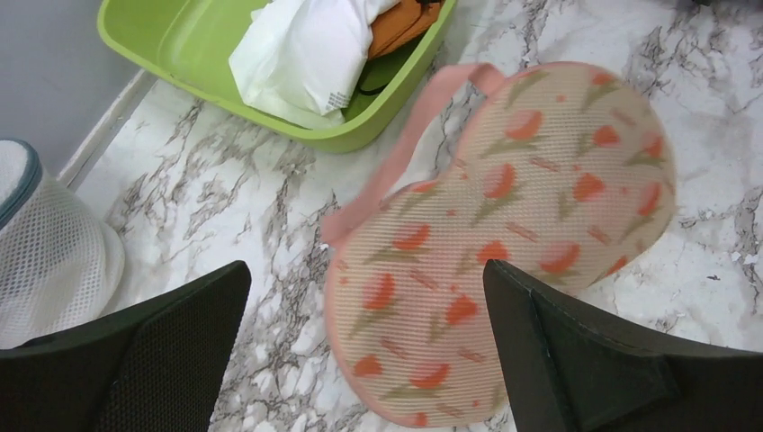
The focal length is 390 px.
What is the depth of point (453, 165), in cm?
27.6
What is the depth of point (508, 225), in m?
0.266
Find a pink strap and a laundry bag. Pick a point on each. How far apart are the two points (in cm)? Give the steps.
Pink strap: pixel (462, 74), depth ≈ 28.5 cm
Laundry bag: pixel (549, 200), depth ≈ 26.5 cm
Offset in the image plane ≈ 10.9 cm
Depth offset = 28.5 - 26.5 = 2.0 cm
Distance = √(offset in the image plane² + depth offset²) = √(10.9² + 2.0²) = 11.1 cm
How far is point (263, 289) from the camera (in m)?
0.372
